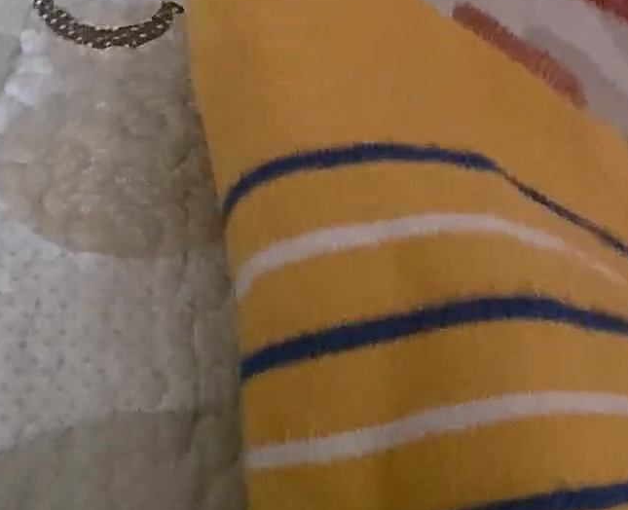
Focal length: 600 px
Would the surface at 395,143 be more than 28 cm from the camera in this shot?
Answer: No.
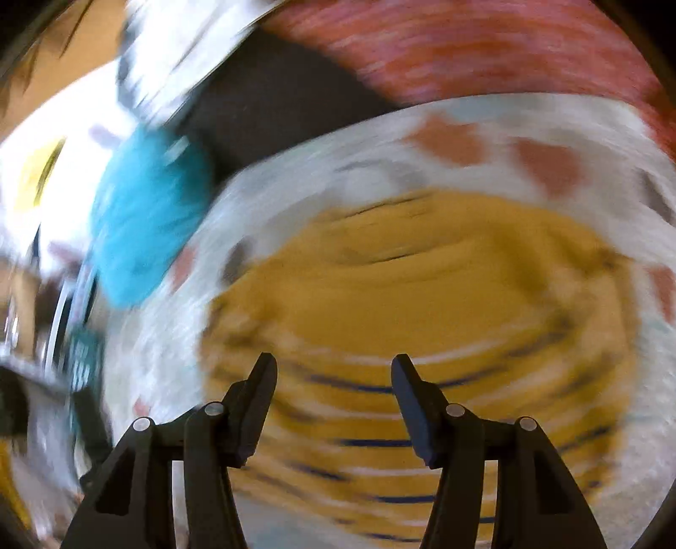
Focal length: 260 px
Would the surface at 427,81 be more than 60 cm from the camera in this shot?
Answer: No.
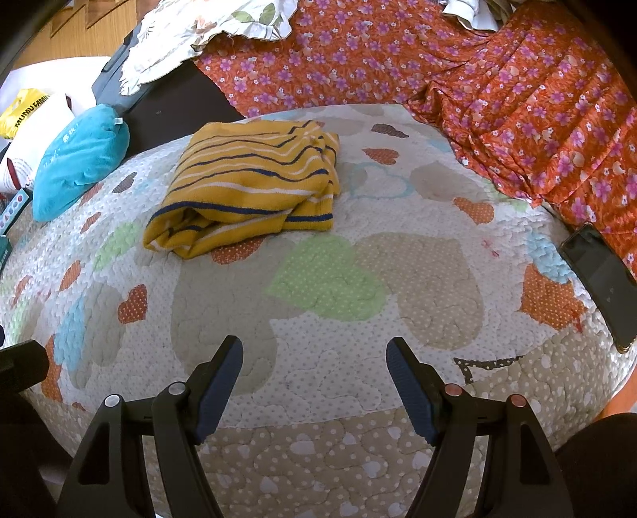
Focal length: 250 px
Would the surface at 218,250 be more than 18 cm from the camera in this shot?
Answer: Yes.
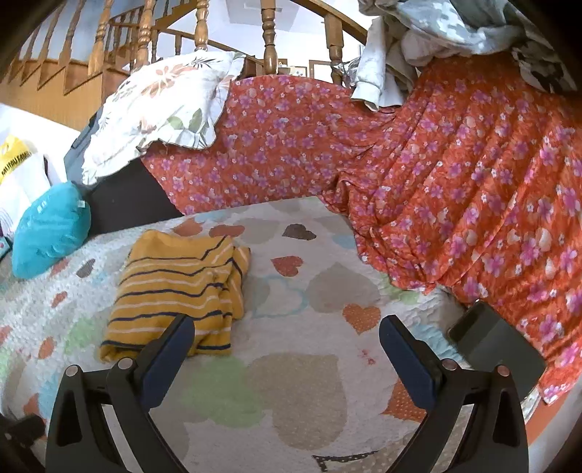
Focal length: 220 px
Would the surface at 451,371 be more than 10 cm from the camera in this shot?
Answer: No.
